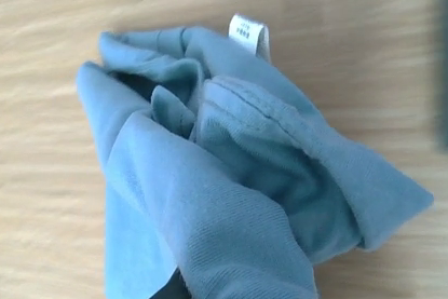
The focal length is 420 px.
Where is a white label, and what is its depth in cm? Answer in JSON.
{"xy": [252, 35], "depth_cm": 24.6}
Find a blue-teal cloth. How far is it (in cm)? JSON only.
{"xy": [230, 194], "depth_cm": 11.6}
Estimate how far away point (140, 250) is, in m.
0.285
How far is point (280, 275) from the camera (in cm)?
10.5
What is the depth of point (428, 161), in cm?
23.9
